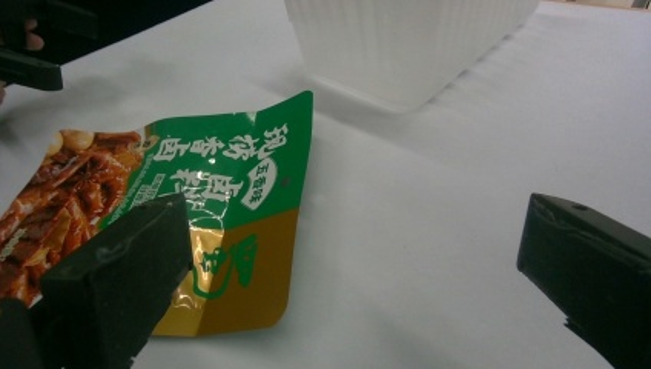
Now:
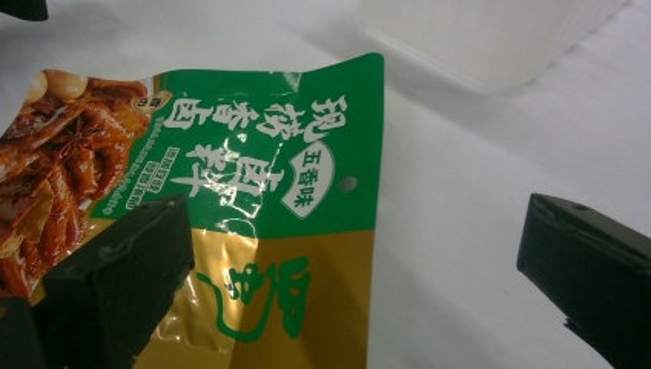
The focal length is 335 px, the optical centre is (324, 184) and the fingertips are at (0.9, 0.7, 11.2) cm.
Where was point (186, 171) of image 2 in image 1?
[170, 189]
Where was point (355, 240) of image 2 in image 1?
[287, 217]
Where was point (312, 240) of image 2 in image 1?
[259, 223]
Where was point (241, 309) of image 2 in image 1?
[211, 278]
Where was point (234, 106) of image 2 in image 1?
[206, 140]
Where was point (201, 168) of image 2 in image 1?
[181, 185]
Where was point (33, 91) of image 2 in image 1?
[51, 147]
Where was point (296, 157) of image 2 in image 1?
[251, 170]
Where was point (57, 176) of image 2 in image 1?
[73, 204]
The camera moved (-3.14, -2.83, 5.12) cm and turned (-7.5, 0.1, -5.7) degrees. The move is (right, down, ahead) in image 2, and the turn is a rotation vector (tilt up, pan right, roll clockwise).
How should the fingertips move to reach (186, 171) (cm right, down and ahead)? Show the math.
Match in image 1: (170, 189)
Lens distortion: small
With the camera's turn undone = (170, 189) rotated by (7.5, -0.1, 5.7) degrees = (170, 129)
Disparity in y = 129 - 171 = -42 px
Pixels from centre = 129 - 184 = -55 px
Depth = (focal length × move down - pixels from centre × move ahead) / disparity = (335 × (-2.83) - (-55) × 5.12) / (-42) = (-948.05 - (-281.6)) / (-42) = -666.45 / (-42) = 15.9 cm
Right of the camera = (x - centre x) × depth / focal length = (186 - 324) × 15.9 / 335 = -6.5 cm
Down from the camera = (y - centre y) × depth / focal length = (171 - 184) × 15.9 / 335 = -0.6 cm
Offset = (right, down, depth) - fingertips = (-6.5, -0.6, 15.9) - (0.9, 0.7, 11.2) = (-7.4, -1.3, 4.7) cm
Would closing now pinch that exact spot? no
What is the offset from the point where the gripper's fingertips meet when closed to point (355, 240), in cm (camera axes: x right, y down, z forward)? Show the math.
Match in image 1: (287, 217)
Lens distortion: small
With the camera's turn undone = (287, 217) rotated by (7.5, -0.1, 5.7) degrees = (286, 169)
Disparity in y = 169 - 240 = -71 px
Pixels from centre = 169 - 184 = -15 px
Depth = (focal length × move down - pixels from centre × move ahead) / disparity = (335 × (-2.83) - (-15) × 5.12) / (-71) = (-948.05 - (-76.8)) / (-71) = -871.25 / (-71) = 12.3 cm
Right of the camera = (x - centre x) × depth / focal length = (355 - 324) × 12.3 / 335 = 1.1 cm
Down from the camera = (y - centre y) × depth / focal length = (240 - 184) × 12.3 / 335 = 2.1 cm
Offset = (right, down, depth) - fingertips = (1.1, 2.1, 12.3) - (0.9, 0.7, 11.2) = (0.2, 1.4, 1.1) cm
Would closing now pinch that exact spot? maybe
